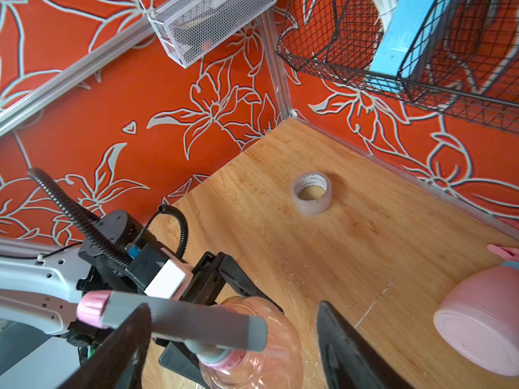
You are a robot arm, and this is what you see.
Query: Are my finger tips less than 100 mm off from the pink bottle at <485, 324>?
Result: no
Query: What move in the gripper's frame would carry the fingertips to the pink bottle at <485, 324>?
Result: 298 mm right, 162 mm down and 105 mm forward
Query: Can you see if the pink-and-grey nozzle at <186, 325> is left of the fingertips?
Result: yes
